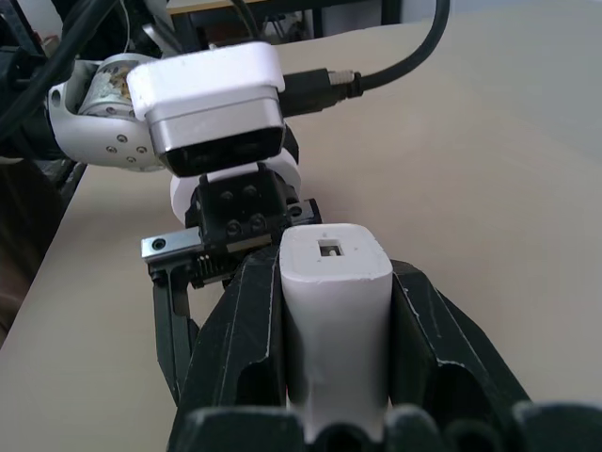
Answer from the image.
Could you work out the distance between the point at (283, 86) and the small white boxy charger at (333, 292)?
Roughly 6.9 cm.

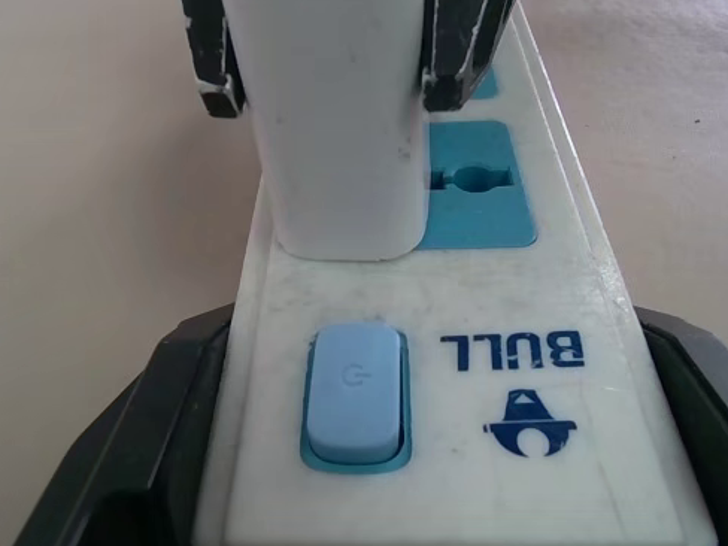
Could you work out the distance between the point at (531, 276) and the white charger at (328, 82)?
Roughly 4.0 cm.

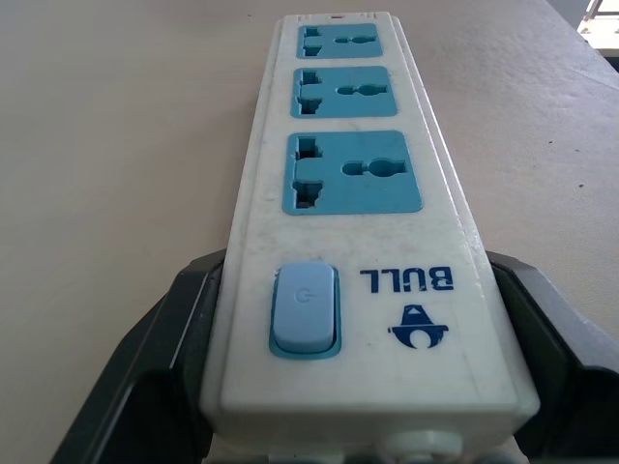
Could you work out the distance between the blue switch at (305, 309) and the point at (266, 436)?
Roughly 2.3 cm.

